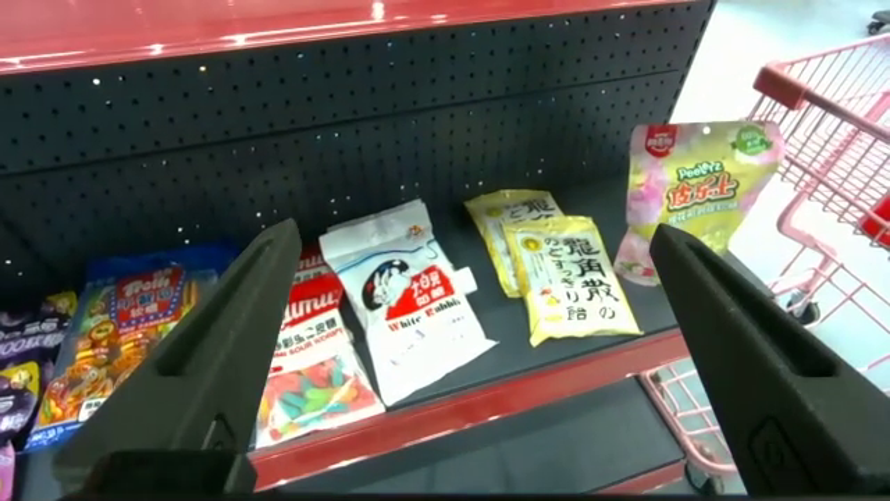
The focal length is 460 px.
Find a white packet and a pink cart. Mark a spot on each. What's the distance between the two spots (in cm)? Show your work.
White packet: pixel (384, 256), depth: about 55.3 cm
Pink cart: pixel (823, 171), depth: about 53.2 cm
Offset across the image: about 53.0 cm
Depth offset = 55.3 - 53.2 = 2.1 cm
Distance = sqrt(offset across the image^2 + depth offset^2) = sqrt(53.0^2 + 2.1^2) = 53.0 cm
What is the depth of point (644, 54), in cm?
61.6
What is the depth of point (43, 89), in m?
0.438
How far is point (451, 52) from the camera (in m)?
0.536
